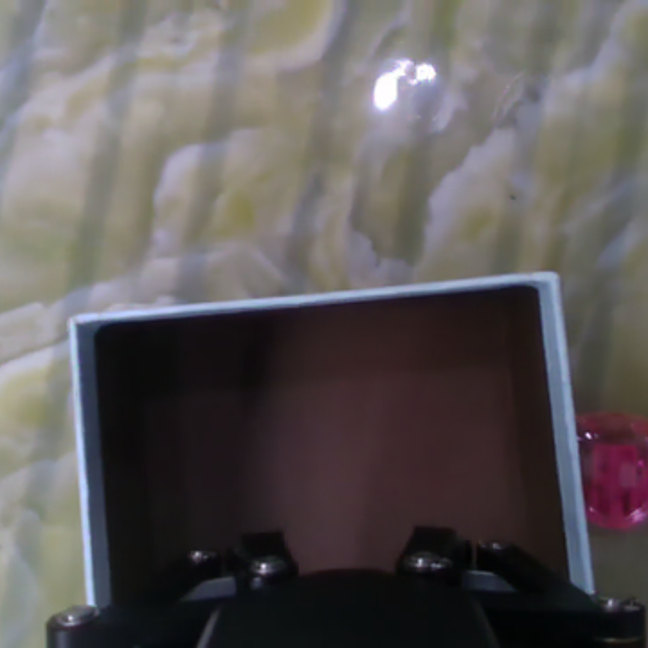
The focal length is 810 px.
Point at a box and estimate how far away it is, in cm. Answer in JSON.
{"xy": [339, 416], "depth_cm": 30.8}
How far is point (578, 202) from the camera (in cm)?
31.8
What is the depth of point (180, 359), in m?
0.307
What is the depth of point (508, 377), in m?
0.311
